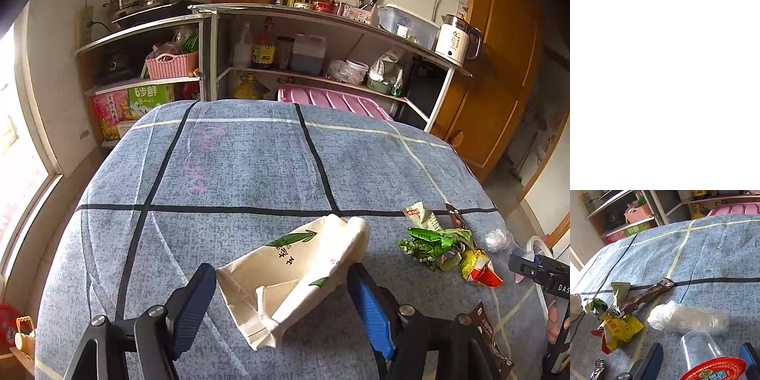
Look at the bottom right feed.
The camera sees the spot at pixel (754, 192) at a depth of 75.8 centimeters.
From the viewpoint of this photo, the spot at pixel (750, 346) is 8.7 centimeters away.
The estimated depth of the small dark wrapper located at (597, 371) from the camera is 15.2 centimeters.
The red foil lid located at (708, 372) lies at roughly 7.6 centimeters from the camera.
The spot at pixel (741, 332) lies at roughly 11.4 centimeters from the camera.
